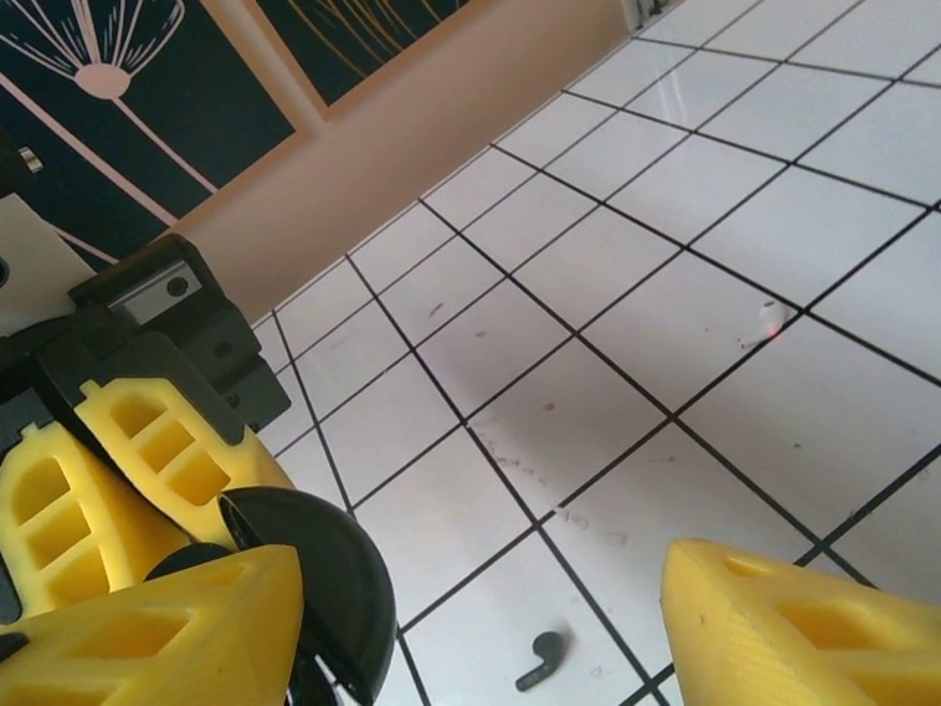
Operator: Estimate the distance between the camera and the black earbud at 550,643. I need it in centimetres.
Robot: The camera is 28.6 centimeters from the black earbud at 550,643.
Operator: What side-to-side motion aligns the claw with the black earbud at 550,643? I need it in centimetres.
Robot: 3.7 centimeters to the right, approximately.
